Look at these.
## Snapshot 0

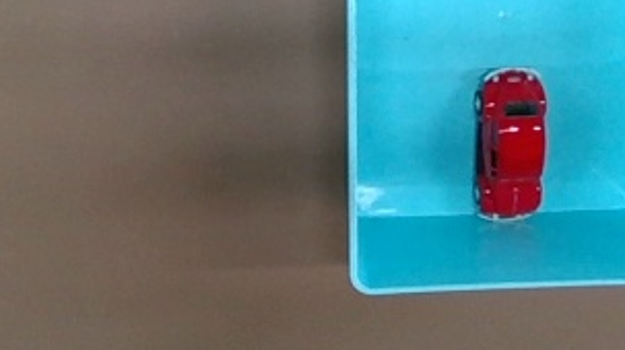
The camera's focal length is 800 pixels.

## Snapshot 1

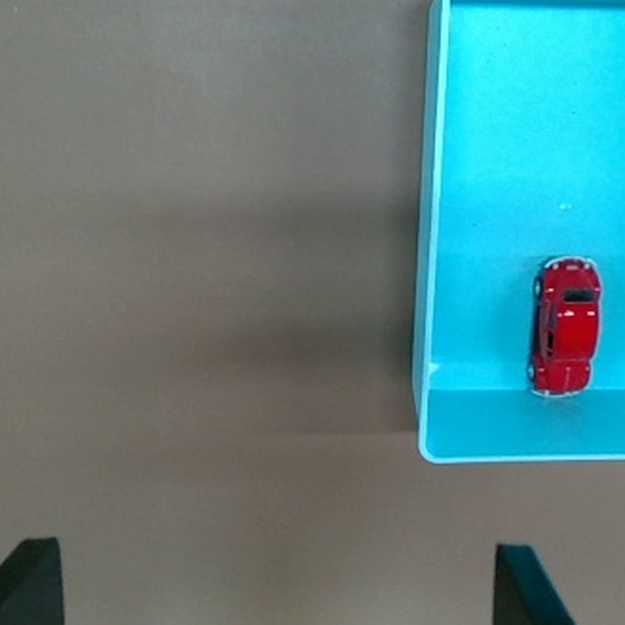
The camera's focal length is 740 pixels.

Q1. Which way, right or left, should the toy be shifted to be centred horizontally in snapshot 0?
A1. left

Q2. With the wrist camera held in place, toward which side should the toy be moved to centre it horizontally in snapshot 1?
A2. left

